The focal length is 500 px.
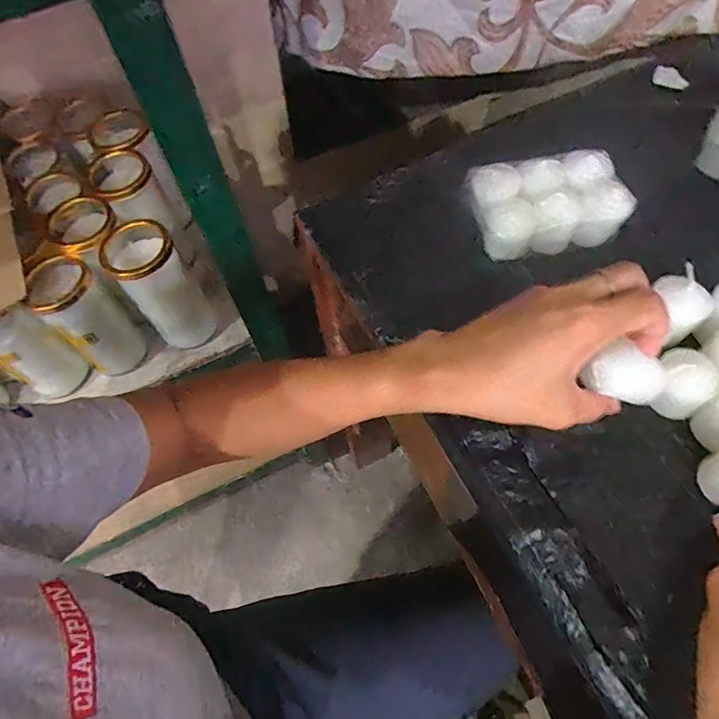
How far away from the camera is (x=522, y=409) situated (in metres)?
0.29

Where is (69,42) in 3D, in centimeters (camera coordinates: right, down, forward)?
(-38.8, -42.3, 66.3)

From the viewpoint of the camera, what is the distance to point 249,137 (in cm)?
92.9

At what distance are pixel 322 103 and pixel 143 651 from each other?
0.87 m

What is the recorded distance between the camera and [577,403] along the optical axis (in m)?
0.29

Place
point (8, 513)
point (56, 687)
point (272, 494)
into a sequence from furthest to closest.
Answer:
point (272, 494) → point (8, 513) → point (56, 687)

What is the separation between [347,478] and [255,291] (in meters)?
0.52

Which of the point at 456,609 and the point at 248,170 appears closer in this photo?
the point at 456,609

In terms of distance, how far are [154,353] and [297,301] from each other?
67.6 centimetres

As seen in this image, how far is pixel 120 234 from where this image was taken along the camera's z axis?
505 mm

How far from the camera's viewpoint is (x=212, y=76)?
2.485ft

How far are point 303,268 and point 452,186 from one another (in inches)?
31.66

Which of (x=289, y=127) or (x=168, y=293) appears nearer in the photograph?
(x=168, y=293)

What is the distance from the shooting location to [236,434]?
0.36 m

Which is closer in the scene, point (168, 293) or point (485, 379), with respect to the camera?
point (485, 379)

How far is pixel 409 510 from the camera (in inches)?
42.19

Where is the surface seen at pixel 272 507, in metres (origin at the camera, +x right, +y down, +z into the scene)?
(-0.197, 0.337, 1.131)

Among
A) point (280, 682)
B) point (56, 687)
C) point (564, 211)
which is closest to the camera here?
point (56, 687)

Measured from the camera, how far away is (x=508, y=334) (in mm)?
280

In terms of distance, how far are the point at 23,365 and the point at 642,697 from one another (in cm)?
58.8

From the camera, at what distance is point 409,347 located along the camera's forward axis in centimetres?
31.1

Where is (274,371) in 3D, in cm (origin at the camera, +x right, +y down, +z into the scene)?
(-6.2, 0.8, 36.0)

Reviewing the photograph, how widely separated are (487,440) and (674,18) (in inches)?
23.44
